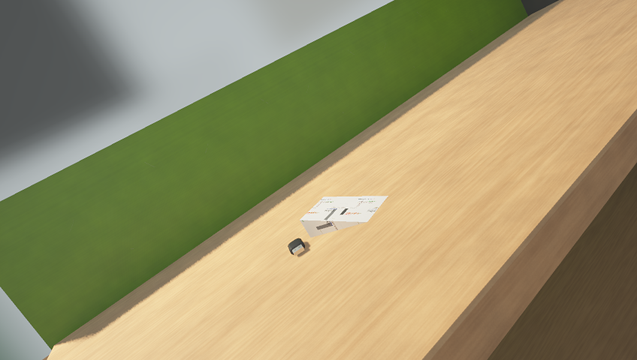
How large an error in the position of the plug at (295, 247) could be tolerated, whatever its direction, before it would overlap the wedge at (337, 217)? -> Roughly 0.010 meters.
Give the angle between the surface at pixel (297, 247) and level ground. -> Roughly 9 degrees.
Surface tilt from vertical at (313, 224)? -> Roughly 1 degree.
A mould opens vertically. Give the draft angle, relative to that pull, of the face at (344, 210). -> Roughly 74 degrees.
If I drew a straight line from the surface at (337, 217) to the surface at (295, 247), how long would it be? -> Roughly 0.056 meters.
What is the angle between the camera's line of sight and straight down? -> Roughly 80 degrees.
